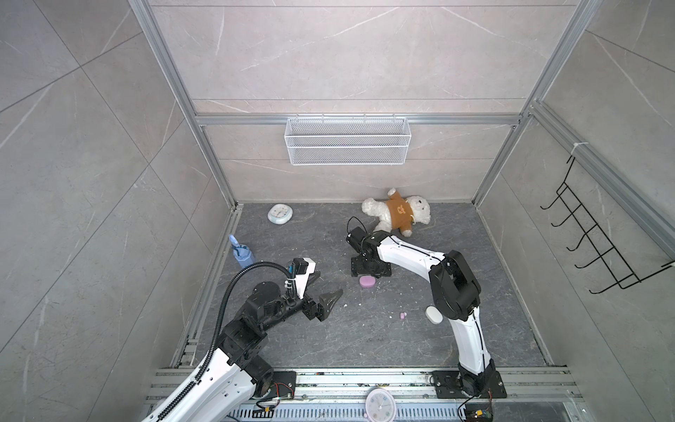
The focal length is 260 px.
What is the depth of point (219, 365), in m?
0.486
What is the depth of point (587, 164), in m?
0.679
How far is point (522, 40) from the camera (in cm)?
76.9
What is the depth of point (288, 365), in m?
0.790
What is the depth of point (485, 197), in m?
1.221
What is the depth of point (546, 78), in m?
0.827
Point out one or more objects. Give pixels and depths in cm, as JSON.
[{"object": "black wire hook rack", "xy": [625, 276], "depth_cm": 59.3}, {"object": "white wire mesh basket", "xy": [306, 134], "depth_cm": 93.9}]
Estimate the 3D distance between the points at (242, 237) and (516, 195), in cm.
114.3
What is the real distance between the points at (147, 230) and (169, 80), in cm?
48.4
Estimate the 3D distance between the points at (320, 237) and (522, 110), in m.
0.897
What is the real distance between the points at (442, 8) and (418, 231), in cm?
75.2
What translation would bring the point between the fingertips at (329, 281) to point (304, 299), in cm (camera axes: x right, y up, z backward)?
-5.4, -2.1, 9.2
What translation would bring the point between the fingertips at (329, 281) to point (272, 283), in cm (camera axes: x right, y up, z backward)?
-11.6, 2.9, 14.2
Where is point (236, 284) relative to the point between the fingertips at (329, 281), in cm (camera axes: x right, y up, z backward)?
-17.0, 4.0, 20.0
